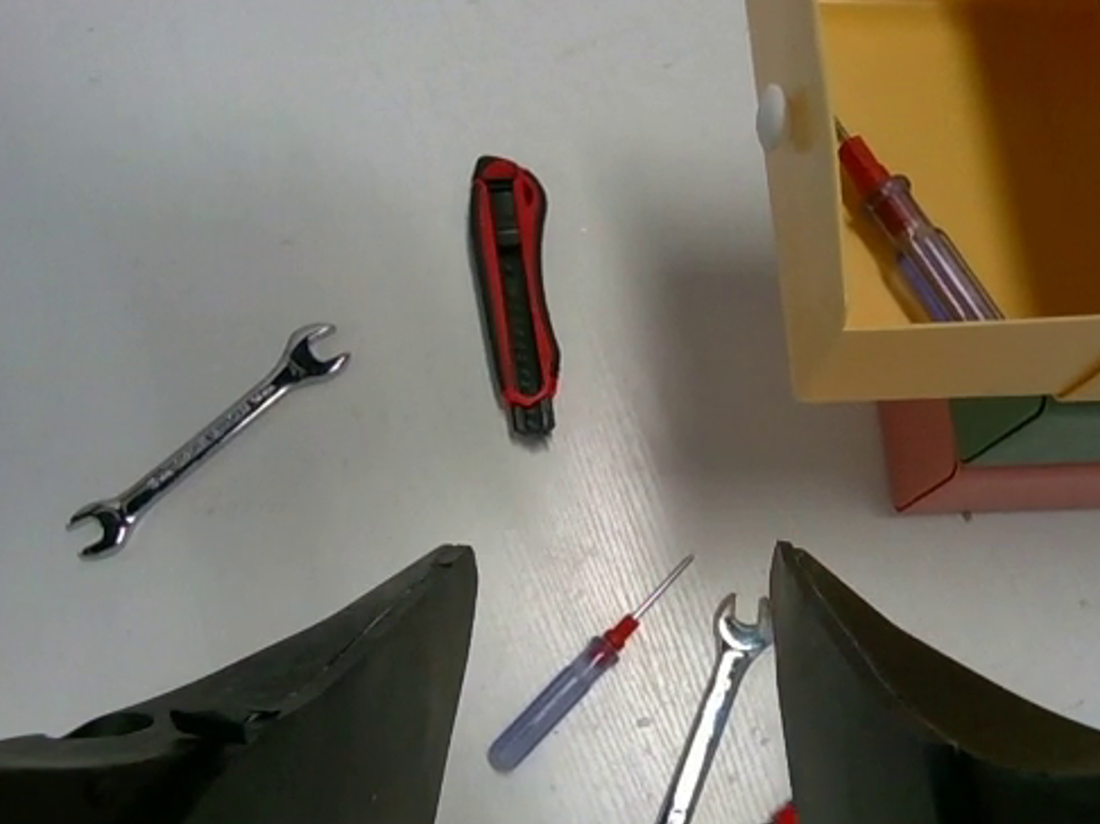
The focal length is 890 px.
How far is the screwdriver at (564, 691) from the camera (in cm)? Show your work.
Actual size ≈ 13.1 cm
Endpoints: (493, 767), (694, 555)
Size in pixels = sqrt((694 - 493)^2 + (767 - 555)^2) = 292 px
Depth = focal length * actual size / size in pixels = 890 * 13.1 / 292 = 39.9 cm
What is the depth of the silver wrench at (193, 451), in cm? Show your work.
Actual size ≈ 12.1 cm
Endpoints: (100, 526), (313, 355)
Size in pixels = sqrt((313 - 100)^2 + (526 - 355)^2) = 273 px
Depth = focal length * actual size / size in pixels = 890 * 12.1 / 273 = 39.4 cm
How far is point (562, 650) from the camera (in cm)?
40.6
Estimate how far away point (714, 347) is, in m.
0.466
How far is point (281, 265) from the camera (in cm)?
44.6
